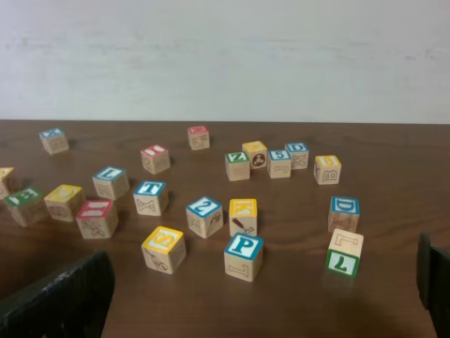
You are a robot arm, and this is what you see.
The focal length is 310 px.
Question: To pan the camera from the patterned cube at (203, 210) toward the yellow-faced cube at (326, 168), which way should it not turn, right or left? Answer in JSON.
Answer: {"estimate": "left"}

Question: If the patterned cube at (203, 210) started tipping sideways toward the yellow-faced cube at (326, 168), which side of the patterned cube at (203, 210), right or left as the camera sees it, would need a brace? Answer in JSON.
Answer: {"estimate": "right"}

